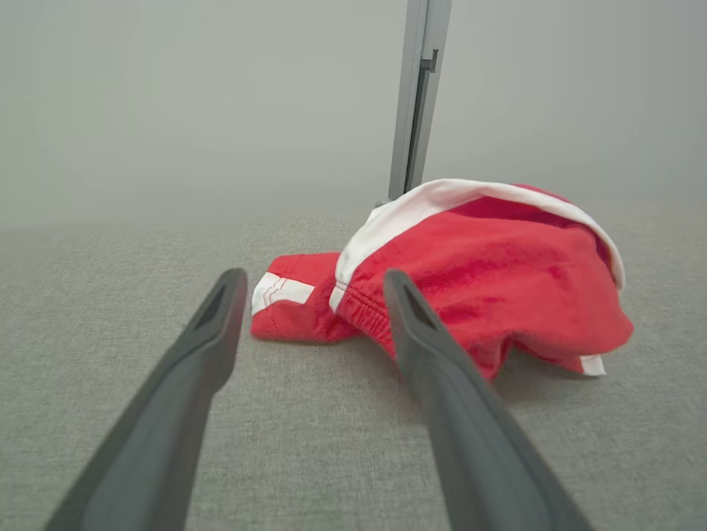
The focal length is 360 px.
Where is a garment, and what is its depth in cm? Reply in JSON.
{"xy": [509, 259], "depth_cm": 18.0}
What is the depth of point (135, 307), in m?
0.26
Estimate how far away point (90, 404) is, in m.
0.19
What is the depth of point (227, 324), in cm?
8.4
